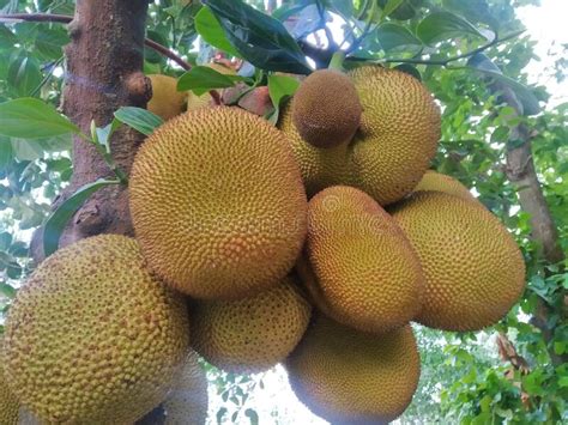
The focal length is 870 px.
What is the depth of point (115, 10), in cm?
136.1
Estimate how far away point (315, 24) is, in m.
1.454
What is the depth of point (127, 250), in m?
1.187
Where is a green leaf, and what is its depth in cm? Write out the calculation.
Position in the image: (67, 213)
Opposite edges: (43, 252), (101, 178)
Span in the image = √((101 - 43)² + (252 - 178)²) = 94 px
Actual span ≈ 13.7 cm
Depth = focal length · actual span / span in the image = 870 · 13.7 / 94 = 126.8 cm
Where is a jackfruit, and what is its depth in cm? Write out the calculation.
Position in the image: (218, 202)
Opposite edges: (194, 111), (242, 296)
Span in the image = √((242 - 194)² + (296 - 111)²) = 191 px
Actual span ≈ 25.1 cm
Depth = focal length · actual span / span in the image = 870 · 25.1 / 191 = 114.3 cm
